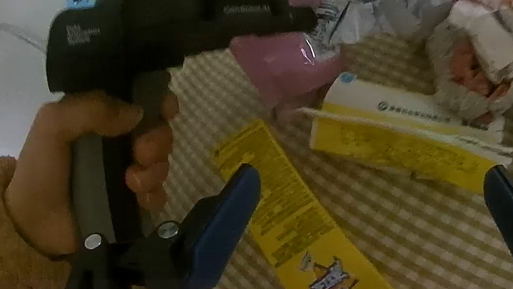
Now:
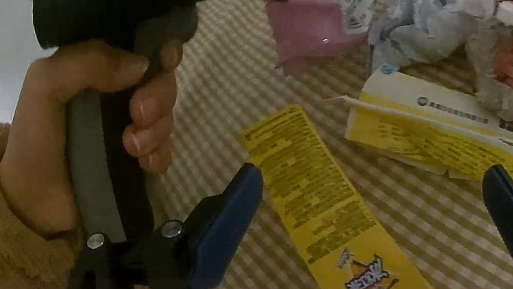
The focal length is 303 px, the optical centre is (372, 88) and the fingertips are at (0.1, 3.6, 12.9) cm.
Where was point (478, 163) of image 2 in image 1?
[438, 163]
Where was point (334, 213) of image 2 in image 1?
[295, 220]
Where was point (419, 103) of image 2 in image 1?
[379, 109]
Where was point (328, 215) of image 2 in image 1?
[289, 221]
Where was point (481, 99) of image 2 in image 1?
[440, 100]
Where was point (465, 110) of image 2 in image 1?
[426, 111]
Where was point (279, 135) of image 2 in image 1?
[244, 149]
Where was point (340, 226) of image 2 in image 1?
[301, 231]
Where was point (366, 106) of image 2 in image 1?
[328, 116]
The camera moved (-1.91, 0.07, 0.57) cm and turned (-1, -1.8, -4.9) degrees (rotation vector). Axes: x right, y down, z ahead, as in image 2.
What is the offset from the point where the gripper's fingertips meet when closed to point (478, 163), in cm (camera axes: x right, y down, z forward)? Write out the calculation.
Same point in image 1: (438, 163)
Lens distortion: too large to triangulate
Depth by eye ≈ 15.0 cm
Right of the camera ≈ 5.6 cm
Down from the camera ≈ 4.0 cm
From the fingertips = (right, down, depth) - fingertips = (5.6, 4.0, 15.0) - (0.1, 3.6, 12.9) = (5.5, 0.4, 2.1) cm
Between the fingers? no
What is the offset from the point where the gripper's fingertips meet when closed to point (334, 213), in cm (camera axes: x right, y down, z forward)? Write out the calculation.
Same point in image 1: (295, 220)
Lens distortion: too large to triangulate
Depth by eye ≈ 11.7 cm
Right of the camera ≈ -1.5 cm
Down from the camera ≈ 5.2 cm
From the fingertips = (right, down, depth) - fingertips = (-1.5, 5.2, 11.7) - (0.1, 3.6, 12.9) = (-1.6, 1.6, -1.2) cm
Between the fingers? maybe
